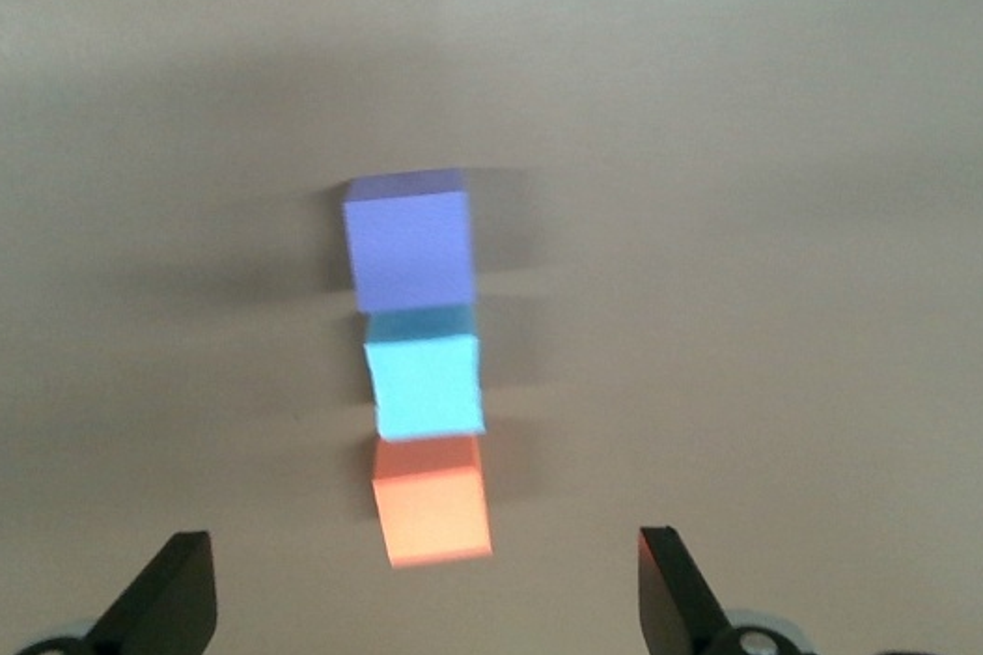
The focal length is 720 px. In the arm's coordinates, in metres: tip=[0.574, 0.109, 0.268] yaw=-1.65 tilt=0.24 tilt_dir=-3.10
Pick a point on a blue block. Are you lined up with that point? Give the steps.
Blue block: pixel (409, 217)
Spot straight below the gripper: (435, 247)
Error right in the picture ≈ -0.012 m
Error up in the picture ≈ 0.016 m
Picture right, in the arm's axes = (cos(yaw), sin(yaw)) = (cos(-1.65), sin(-1.65)) = (-0.079, -0.997)
Picture up, in the arm's axes = (-sin(yaw), cos(yaw)) = (0.997, -0.079)
Move = error right × picture right + error up × picture up = -0.012 × (-0.079, -0.997) + 0.016 × (0.997, -0.079) = (0.017, 0.011) m
New position = tip + move = (0.574, 0.109) + (0.017, 0.011) = (0.591, 0.120) m
Distance to move = √(0.017² + 0.011²) = 0.02025 m
Lined up (within 0.02 m)? 0.02025 ≥ 0.02, so no
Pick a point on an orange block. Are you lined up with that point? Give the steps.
Orange block: pixel (429, 497)
Spot straight below the gripper: (435, 247)
Error right in the picture ≈ -0.008 m
Error up in the picture ≈ -0.158 m
Picture right, in the arm's axes = (cos(yaw), sin(yaw)) = (cos(-1.65), sin(-1.65)) = (-0.079, -0.997)
Picture up, in the arm's axes = (-sin(yaw), cos(yaw)) = (0.997, -0.079)
Move = error right × picture right + error up × picture up = -0.008 × (-0.079, -0.997) + (-0.158) × (0.997, -0.079) = (-0.157, 0.020) m
New position = tip + move = (0.574, 0.109) + (-0.157, 0.020) = (0.417, 0.129) m
Distance to move = √((-0.157)² + 0.020²) = 0.158 m
Lined up (within 0.02 m)? 0.158 ≥ 0.02, so no
